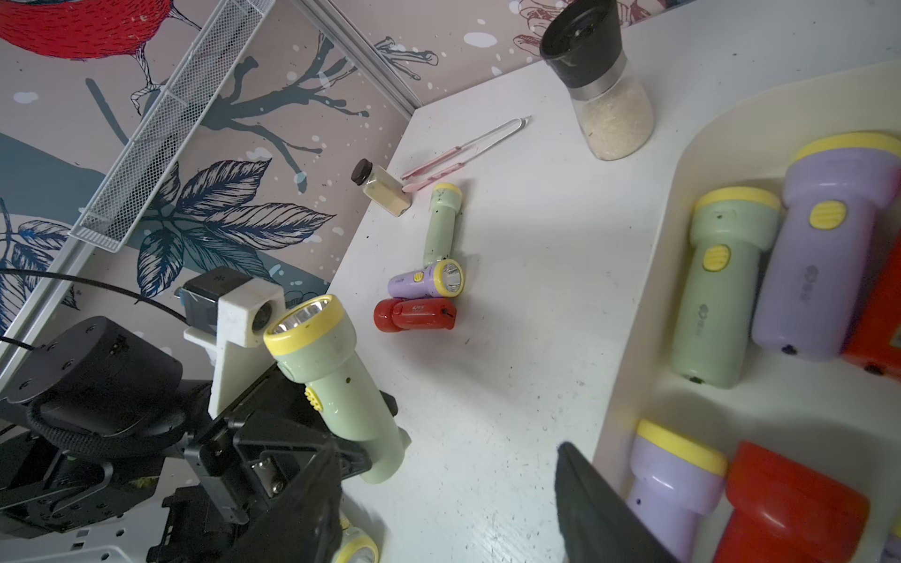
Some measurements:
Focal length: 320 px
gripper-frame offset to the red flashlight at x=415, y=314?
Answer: Left 4.4 centimeters, down 12.6 centimeters, forward 27.3 centimeters
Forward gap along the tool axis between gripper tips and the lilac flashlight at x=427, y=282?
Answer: 29.2 centimeters
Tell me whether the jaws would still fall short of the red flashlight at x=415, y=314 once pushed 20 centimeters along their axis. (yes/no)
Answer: Yes
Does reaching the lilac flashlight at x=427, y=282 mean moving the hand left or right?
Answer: Left
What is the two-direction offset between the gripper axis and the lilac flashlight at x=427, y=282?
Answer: Left 2.9 centimeters, down 9.4 centimeters
